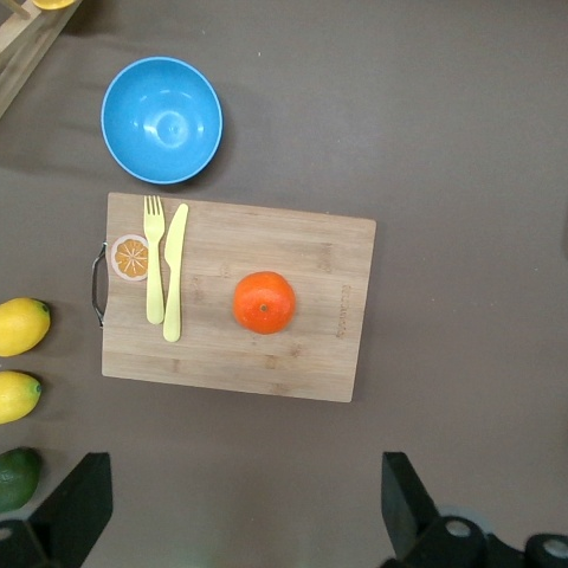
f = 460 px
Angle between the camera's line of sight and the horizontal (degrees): 81°
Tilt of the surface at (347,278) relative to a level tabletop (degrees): 1°
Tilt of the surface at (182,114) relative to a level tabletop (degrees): 12°
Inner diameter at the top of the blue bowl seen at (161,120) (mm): 124 millimetres
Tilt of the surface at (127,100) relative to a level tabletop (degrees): 52°
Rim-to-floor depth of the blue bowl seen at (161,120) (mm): 40 millimetres
